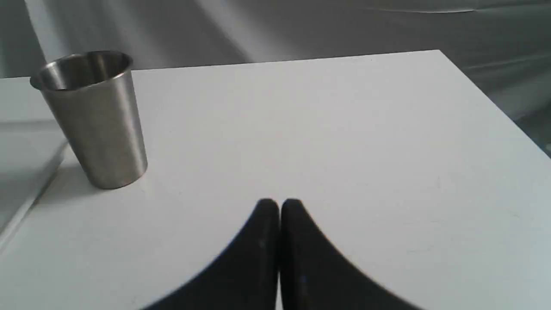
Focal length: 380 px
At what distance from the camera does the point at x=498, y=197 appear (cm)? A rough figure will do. About 39 centimetres
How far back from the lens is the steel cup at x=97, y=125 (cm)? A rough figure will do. About 36 centimetres
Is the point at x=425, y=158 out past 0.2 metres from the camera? Yep
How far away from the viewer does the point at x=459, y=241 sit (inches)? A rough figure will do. About 14 inches
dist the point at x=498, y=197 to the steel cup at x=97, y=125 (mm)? About 402 millimetres
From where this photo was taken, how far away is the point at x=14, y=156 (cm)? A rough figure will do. About 45 centimetres
